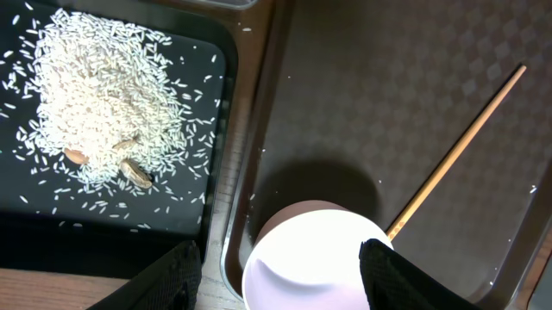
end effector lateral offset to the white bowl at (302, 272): right: 2.3 cm
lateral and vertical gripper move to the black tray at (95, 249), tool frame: left: 14.2 cm, down: 8.9 cm
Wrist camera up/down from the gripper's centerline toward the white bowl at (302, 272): down
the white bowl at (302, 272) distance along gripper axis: 11.3 cm
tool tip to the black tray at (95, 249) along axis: 9.1 cm
